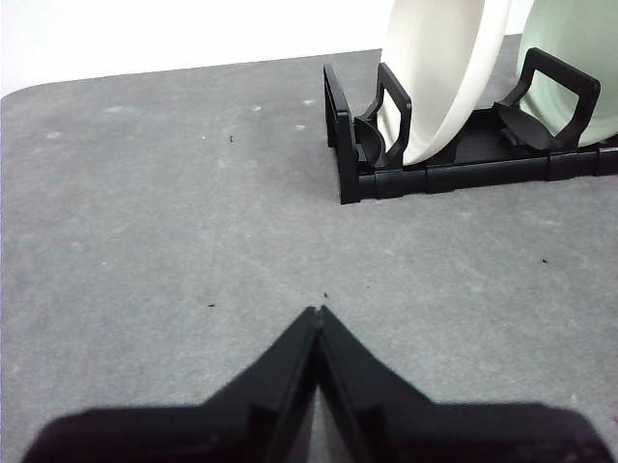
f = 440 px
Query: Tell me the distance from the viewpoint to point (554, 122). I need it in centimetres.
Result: 37.8 centimetres
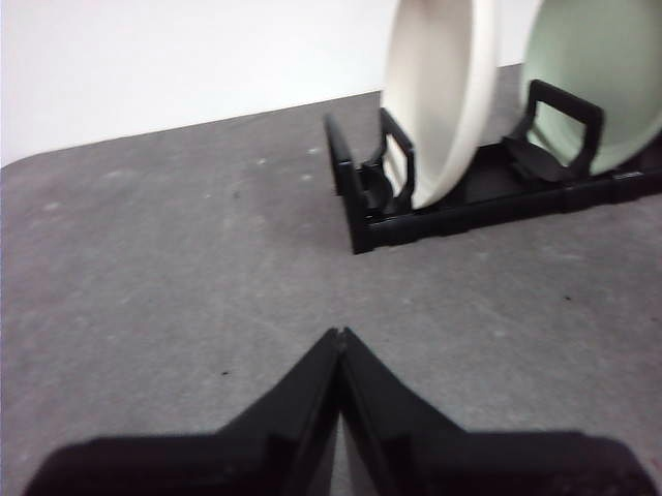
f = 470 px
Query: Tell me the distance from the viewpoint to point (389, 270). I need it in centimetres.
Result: 34.7 centimetres
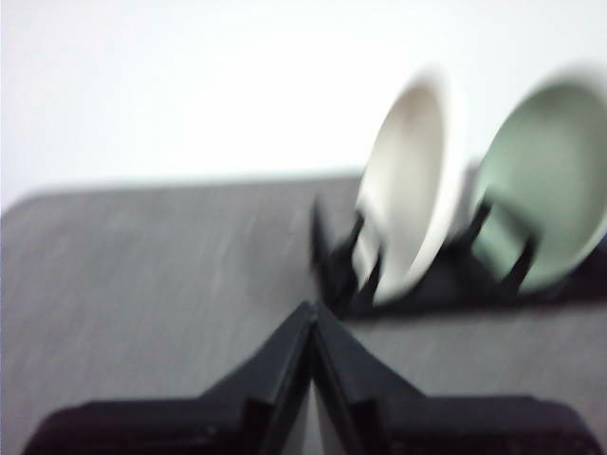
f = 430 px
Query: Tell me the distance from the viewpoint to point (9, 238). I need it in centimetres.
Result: 57.1 centimetres
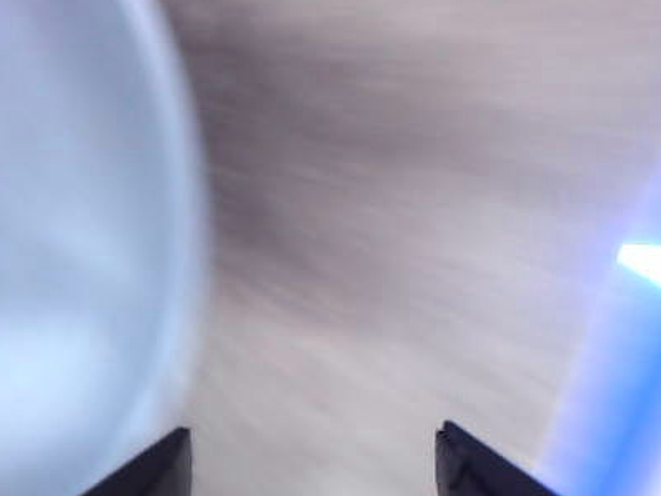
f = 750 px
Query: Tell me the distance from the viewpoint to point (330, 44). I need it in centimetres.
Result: 15.9 centimetres
